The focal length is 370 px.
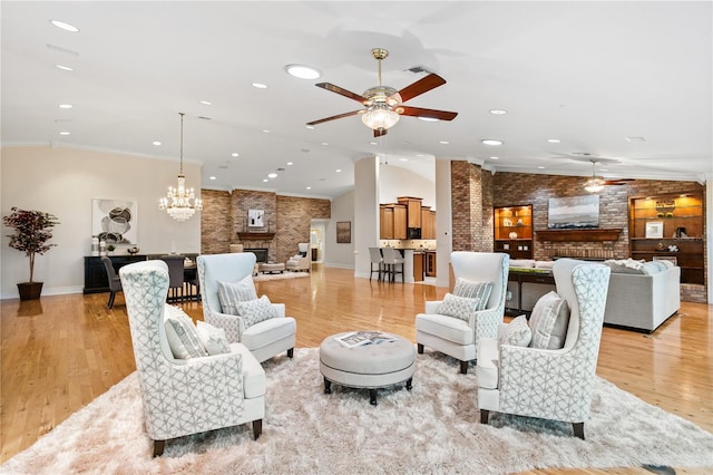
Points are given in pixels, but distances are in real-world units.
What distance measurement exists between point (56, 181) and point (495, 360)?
9.50 meters

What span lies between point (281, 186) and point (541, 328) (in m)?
13.5

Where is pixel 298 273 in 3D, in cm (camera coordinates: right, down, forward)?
(-209, 130, 1315)

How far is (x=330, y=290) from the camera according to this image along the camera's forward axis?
8984mm

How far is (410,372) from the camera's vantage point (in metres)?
2.96

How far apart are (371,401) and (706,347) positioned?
4161mm

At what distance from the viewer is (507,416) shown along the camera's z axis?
262cm

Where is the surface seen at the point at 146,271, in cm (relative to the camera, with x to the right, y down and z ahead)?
(-120, 19, 211)

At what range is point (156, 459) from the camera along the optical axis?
2.14m

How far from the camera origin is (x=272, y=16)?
274 centimetres

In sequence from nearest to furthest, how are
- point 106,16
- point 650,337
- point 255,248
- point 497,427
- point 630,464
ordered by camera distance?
point 630,464
point 497,427
point 106,16
point 650,337
point 255,248

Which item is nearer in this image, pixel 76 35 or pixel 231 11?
pixel 231 11

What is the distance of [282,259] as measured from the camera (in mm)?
15727

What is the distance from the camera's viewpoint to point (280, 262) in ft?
51.3

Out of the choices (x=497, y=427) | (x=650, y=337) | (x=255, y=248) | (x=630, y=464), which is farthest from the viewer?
(x=255, y=248)

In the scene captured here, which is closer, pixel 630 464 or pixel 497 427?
pixel 630 464

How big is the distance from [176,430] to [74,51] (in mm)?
3825

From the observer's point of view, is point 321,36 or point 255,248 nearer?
point 321,36

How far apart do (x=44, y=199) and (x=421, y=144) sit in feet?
26.6

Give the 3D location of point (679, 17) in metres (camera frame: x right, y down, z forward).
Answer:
(1.88, -1.28, 2.14)

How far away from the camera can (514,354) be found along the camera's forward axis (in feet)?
7.90

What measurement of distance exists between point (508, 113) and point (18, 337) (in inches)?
268

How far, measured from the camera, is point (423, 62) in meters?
3.33
